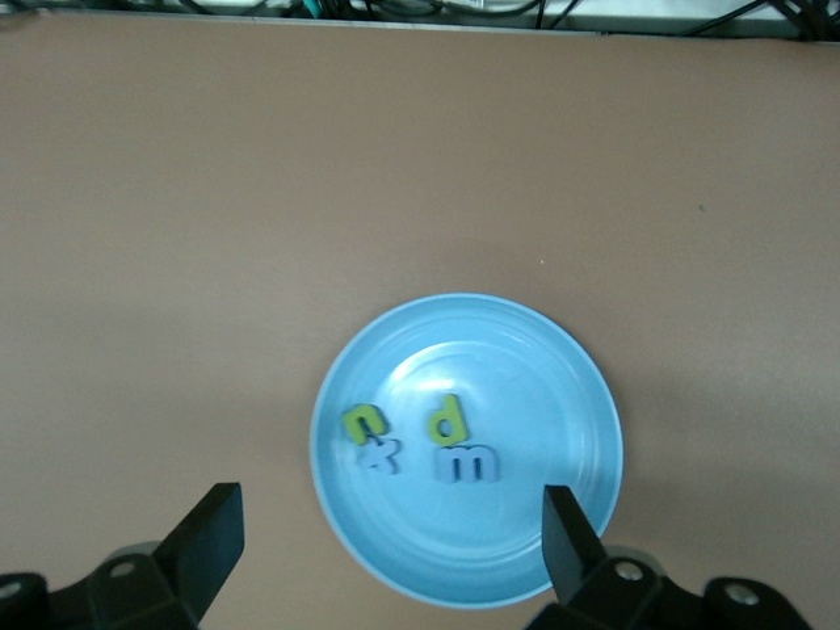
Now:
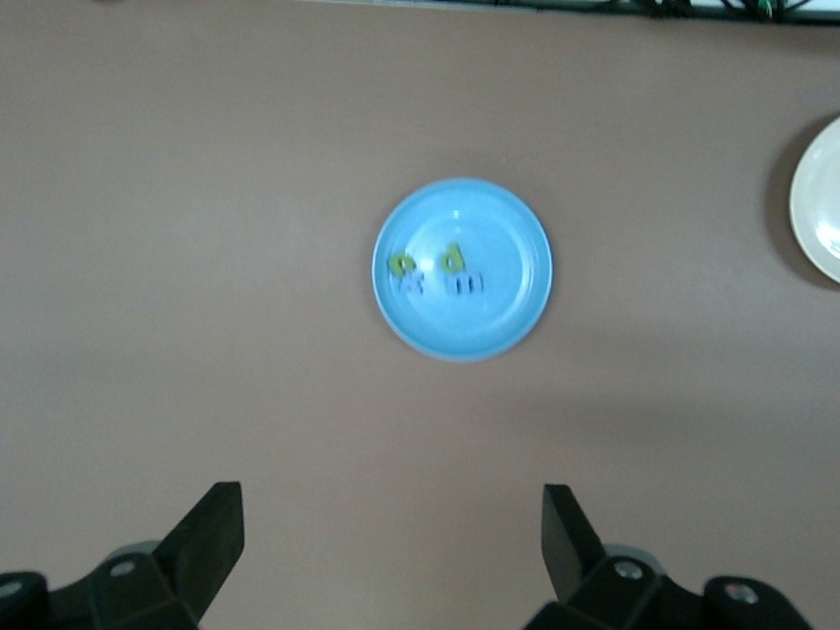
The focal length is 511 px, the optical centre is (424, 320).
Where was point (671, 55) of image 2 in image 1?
[835, 101]
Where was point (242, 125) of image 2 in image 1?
[151, 195]
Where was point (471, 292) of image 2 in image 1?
[479, 480]
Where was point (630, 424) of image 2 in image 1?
out of view
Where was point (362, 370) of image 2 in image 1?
[292, 593]
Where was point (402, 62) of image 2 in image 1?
[388, 109]
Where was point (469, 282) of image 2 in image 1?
[475, 464]
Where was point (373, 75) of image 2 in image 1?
[344, 127]
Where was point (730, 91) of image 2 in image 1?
out of view
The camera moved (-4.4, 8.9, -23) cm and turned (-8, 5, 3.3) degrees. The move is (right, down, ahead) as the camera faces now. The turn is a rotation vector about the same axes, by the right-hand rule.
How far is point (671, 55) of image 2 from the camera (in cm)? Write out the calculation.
In image 1: (835, 101)
Lens distortion: small
With the camera's turn undone = (835, 101) rotated by (8, -5, -3.3) degrees = (778, 5)
Shift in x = 778 - 671 = 107 px
Pixels from centre = 778 - 424 = 354 px
Depth = (focal length * move right - pixels from centre * move ahead) / shift = (511 * (-4.4) - 354 * (-23)) / 107 = (-2248.4 - (-8142)) / 107 = 5893.6 / 107 = 55.1 cm
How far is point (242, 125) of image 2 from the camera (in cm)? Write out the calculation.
In image 1: (151, 195)
Lens distortion: small
With the camera's turn undone = (151, 195) rotated by (8, -5, -3.3) degrees = (67, 126)
Shift in x = 67 - 242 = -175 px
Pixels from centre = 67 - 424 = -357 px
Depth = (focal length * move right - pixels from centre * move ahead) / shift = (511 * (-4.4) - (-357) * (-23)) / (-175) = (-2248.4 - 8211) / (-175) = -10459.4 / (-175) = 59.8 cm
